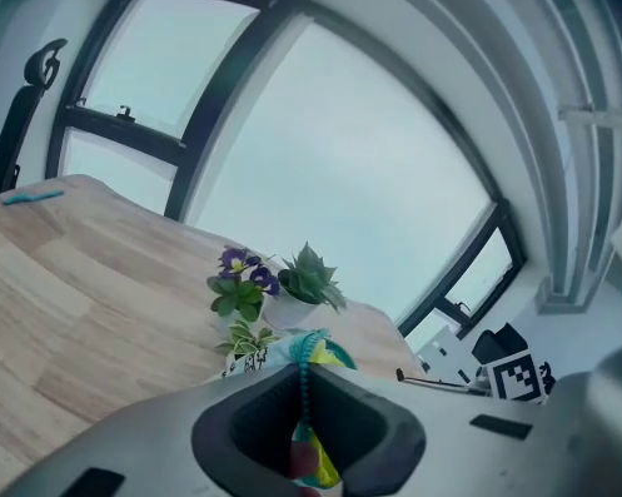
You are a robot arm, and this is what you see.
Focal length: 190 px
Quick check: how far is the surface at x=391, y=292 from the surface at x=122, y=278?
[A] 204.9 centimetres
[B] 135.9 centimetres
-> B
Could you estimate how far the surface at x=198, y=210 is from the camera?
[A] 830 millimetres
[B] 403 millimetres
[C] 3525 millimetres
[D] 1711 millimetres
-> A
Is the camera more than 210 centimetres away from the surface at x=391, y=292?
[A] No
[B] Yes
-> A
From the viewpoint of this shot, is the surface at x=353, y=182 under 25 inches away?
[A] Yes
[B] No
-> B
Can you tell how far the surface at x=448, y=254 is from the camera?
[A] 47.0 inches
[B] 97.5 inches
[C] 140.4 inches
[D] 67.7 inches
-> A
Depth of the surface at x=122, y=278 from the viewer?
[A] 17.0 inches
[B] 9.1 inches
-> B
